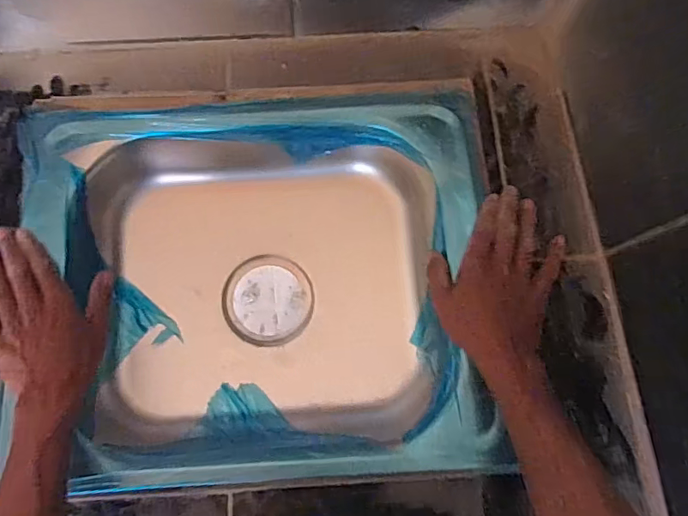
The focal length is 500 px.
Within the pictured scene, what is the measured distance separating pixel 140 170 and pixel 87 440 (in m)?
0.30

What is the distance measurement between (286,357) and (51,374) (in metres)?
0.27

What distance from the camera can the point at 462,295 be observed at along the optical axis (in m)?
0.48

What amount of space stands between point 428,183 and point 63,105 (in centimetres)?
43.4

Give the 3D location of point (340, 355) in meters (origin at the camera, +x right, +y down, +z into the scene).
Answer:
(-0.005, 0.118, 0.609)

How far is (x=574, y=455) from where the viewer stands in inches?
15.98

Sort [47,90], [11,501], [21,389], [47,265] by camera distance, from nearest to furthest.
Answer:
[11,501], [21,389], [47,265], [47,90]

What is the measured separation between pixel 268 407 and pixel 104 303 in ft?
0.72

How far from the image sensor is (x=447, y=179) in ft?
1.81

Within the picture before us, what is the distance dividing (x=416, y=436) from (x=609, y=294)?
24.4cm

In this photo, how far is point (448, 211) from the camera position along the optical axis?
54.6cm

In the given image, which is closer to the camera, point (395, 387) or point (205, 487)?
point (205, 487)

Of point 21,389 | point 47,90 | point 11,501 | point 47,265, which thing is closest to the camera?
point 11,501

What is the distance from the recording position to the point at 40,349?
43.6 centimetres

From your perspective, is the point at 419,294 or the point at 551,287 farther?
the point at 419,294

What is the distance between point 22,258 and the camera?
47.9cm

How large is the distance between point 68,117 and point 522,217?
51.0cm

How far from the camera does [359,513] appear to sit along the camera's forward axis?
0.47m

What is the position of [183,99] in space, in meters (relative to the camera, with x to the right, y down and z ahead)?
(-0.189, -0.187, 0.568)

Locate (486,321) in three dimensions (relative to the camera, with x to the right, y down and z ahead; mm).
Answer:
(130, 58, 466)

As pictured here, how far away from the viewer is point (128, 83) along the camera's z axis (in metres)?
0.56

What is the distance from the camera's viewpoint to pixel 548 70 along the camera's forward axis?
0.59 meters
